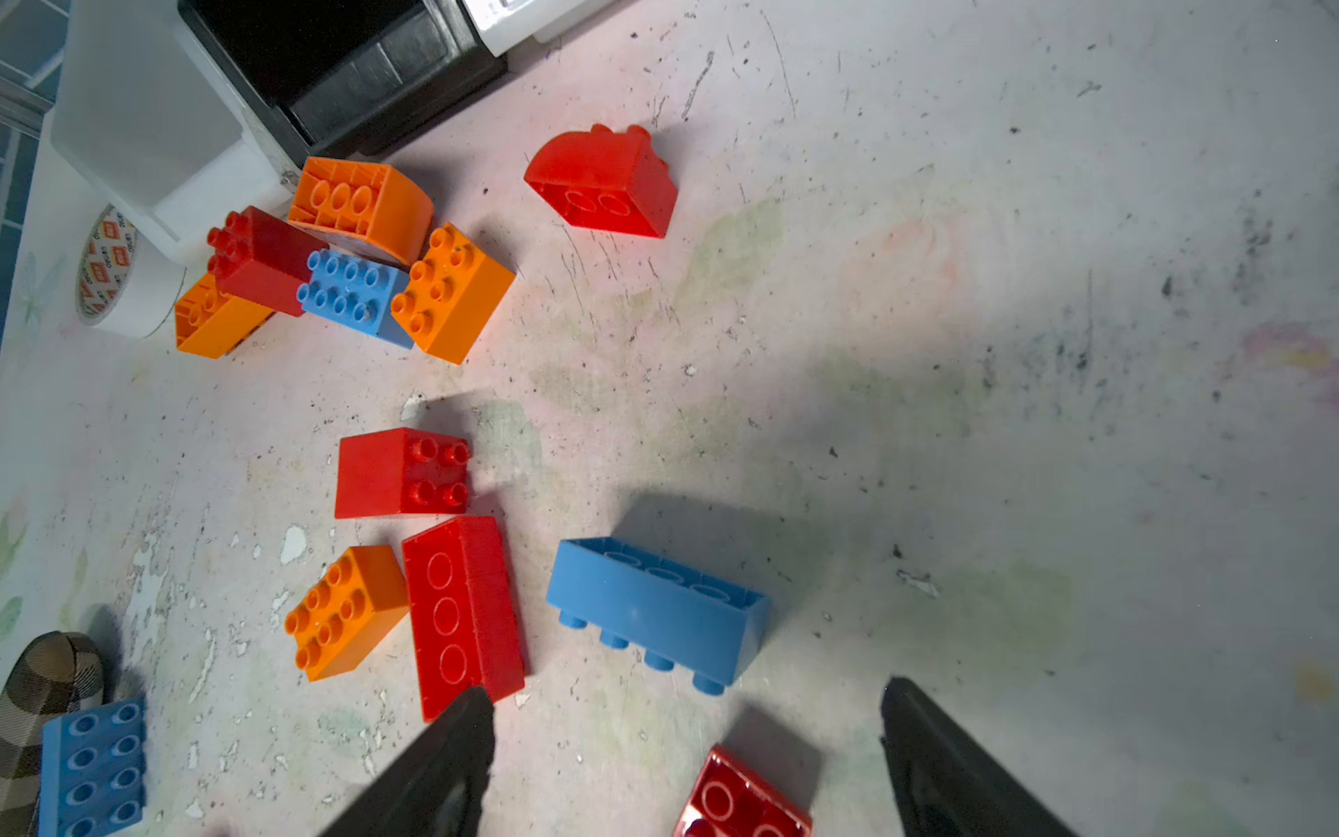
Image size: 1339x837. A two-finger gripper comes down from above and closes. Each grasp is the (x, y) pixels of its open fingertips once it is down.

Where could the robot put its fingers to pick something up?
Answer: [[650, 677], [686, 529]]

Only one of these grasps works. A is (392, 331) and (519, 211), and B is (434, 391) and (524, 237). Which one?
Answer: B

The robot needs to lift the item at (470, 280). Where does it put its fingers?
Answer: [[419, 357], [513, 242]]

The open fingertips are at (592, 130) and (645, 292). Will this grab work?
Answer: Yes

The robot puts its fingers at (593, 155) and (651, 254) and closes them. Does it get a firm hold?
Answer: Yes

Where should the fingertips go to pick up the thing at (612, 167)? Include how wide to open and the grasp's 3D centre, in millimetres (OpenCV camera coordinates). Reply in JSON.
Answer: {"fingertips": [[625, 273], [674, 121]], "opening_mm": 60, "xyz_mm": [-10, -88, 186]}

